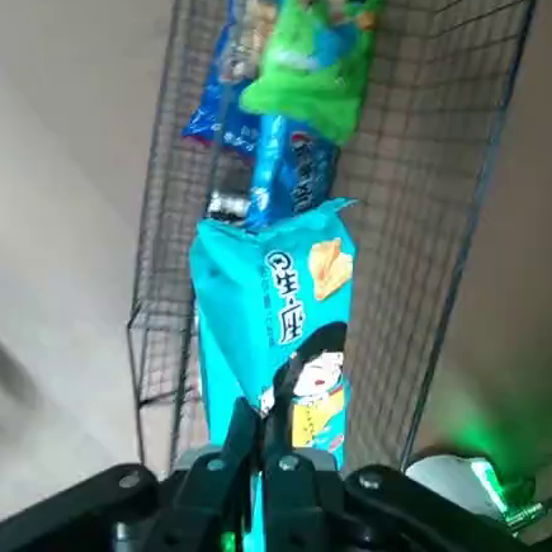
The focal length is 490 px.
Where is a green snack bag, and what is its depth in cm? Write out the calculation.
Location: (315, 62)
Opposite edges: (279, 17), (370, 44)
Apparent size = √((370 - 279)² + (44 - 17)²) = 95 px
Actual size ≈ 4.3 cm
Depth = focal length · actual size / apparent size = 490 · 4.3 / 95 = 22.2 cm
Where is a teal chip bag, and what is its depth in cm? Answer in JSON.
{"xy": [270, 286], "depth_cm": 14.3}
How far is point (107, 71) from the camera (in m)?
0.563
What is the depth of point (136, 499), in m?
0.098
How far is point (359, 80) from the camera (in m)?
0.223
